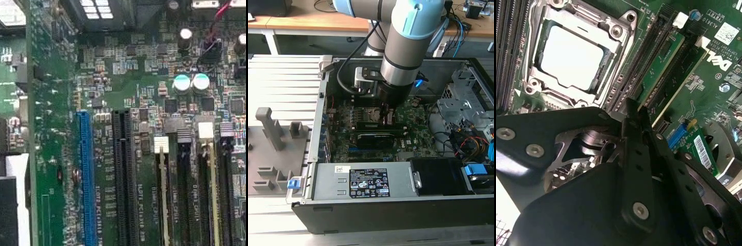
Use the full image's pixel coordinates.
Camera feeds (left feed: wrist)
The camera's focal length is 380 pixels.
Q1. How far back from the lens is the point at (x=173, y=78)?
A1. About 19.5 centimetres

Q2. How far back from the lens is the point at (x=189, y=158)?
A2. About 18.1 centimetres

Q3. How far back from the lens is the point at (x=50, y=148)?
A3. About 13.9 centimetres

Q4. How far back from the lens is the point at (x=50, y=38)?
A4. About 15.0 centimetres

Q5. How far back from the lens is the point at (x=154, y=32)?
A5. About 20.1 centimetres

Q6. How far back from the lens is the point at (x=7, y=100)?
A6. About 20.3 centimetres

